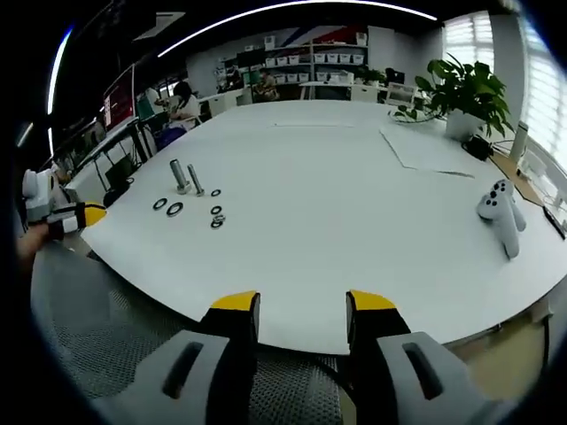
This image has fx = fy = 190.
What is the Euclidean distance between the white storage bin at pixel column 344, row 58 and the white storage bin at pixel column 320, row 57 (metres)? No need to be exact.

~0.64 m

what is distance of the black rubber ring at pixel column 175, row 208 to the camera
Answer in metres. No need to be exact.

~0.29 m

